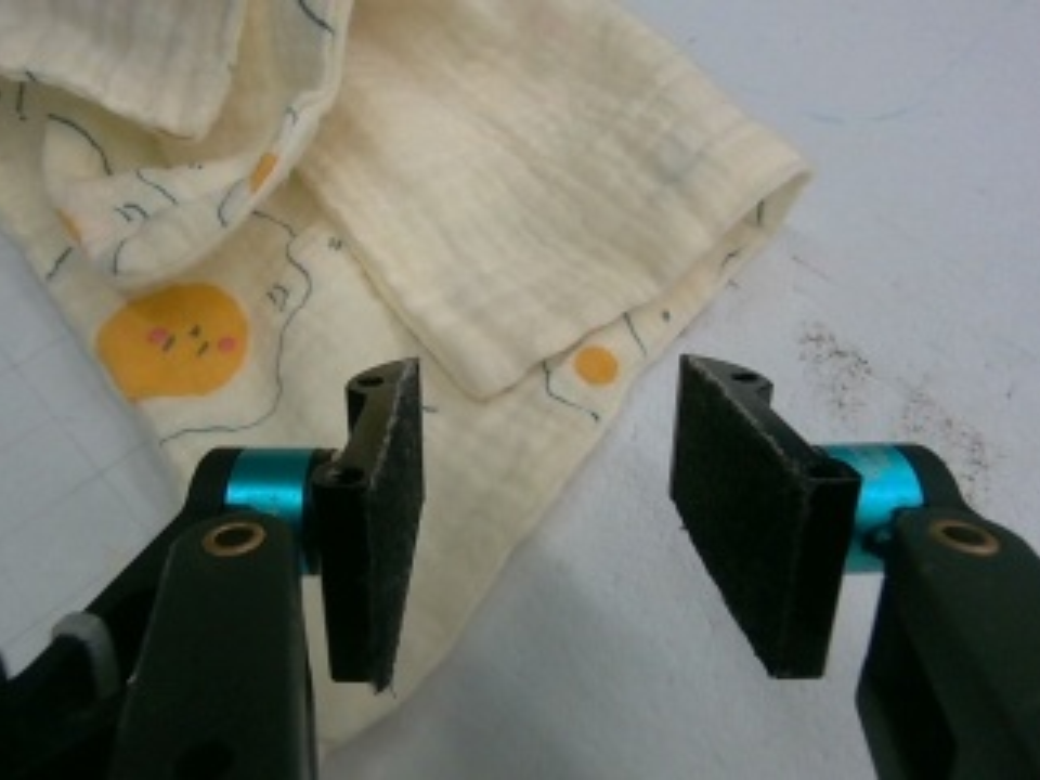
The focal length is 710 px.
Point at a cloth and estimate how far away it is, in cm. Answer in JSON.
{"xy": [476, 196], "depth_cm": 17.5}
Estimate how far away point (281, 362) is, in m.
0.15
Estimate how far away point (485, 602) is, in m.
0.13
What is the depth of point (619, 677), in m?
0.13
